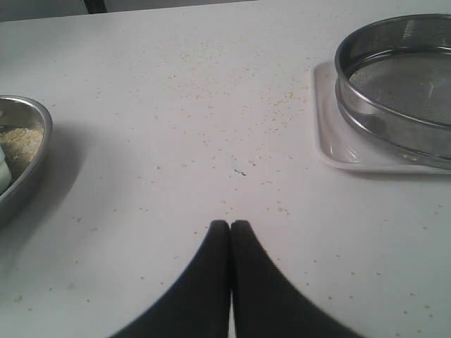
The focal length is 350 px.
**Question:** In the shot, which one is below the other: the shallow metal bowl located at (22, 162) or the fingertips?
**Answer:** The fingertips

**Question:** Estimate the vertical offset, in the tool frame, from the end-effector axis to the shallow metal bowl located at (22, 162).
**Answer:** Down by 63 mm

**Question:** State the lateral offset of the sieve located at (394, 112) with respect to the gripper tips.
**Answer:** Right by 135 mm

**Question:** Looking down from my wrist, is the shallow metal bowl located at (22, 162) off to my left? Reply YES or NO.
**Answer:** YES

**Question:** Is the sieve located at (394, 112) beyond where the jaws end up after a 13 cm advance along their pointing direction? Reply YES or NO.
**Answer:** YES

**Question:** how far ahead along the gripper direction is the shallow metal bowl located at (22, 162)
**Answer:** 234 mm

